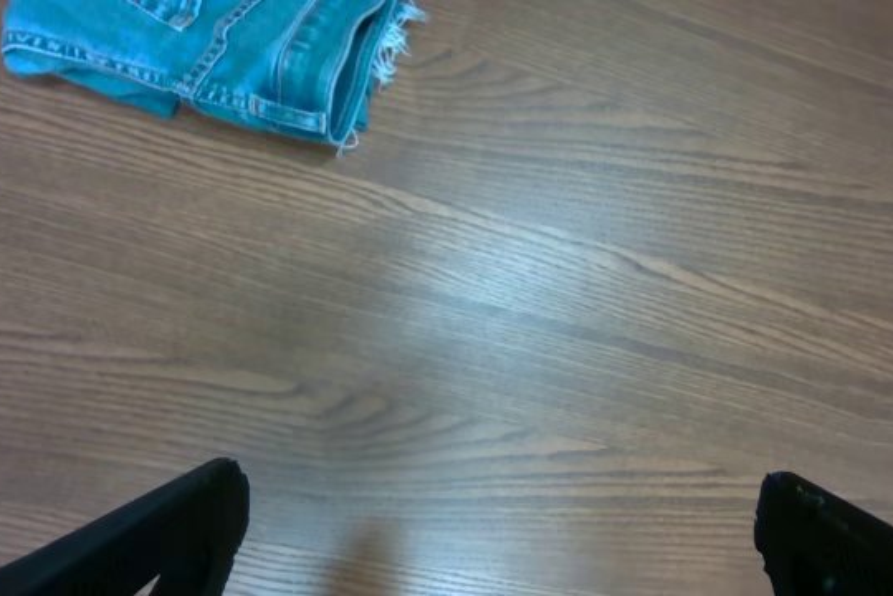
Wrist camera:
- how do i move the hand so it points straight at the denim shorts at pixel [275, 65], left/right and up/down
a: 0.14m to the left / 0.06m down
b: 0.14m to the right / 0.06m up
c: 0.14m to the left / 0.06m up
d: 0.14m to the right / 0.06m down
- c
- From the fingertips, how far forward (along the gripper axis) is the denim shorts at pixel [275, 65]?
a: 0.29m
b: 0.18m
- a
